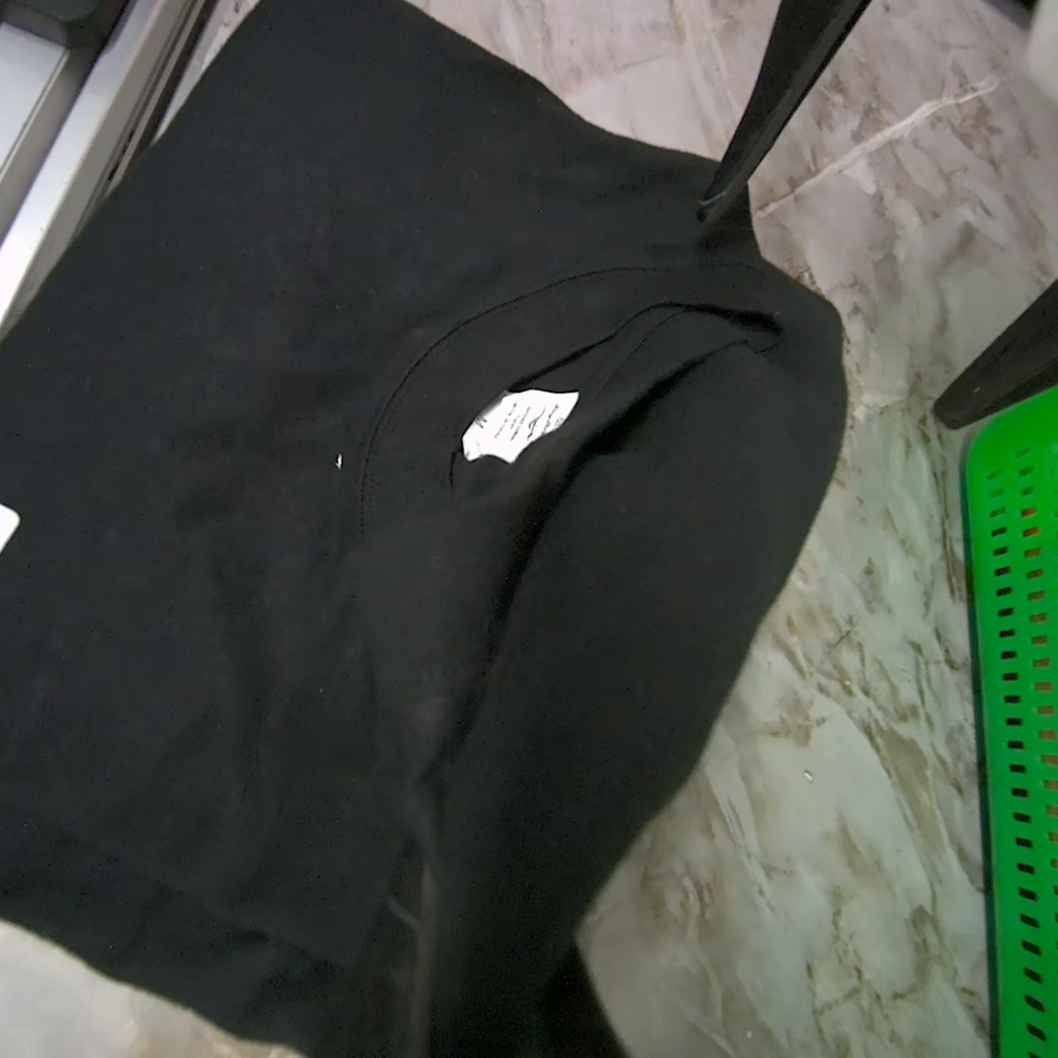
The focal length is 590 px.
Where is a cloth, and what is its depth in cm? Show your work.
Location: (306, 641)
Endpoints: (133, 883), (546, 91)
Span in pixels = sqrt((546 - 133)^2 + (883 - 91)^2) = 893 px
Actual span: about 27.3 cm
Depth = focal length * actual span / span in pixels = 590 * 27.3 / 893 = 18.0 cm
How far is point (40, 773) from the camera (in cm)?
14.7
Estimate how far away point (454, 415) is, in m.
0.20
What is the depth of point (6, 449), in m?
0.16
